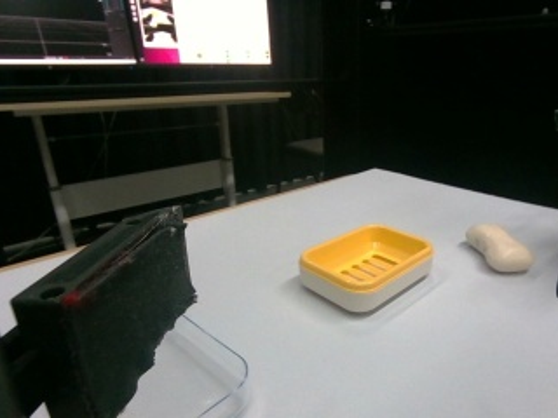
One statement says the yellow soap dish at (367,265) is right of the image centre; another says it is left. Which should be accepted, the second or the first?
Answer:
the first
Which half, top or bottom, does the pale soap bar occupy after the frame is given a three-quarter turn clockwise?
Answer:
top
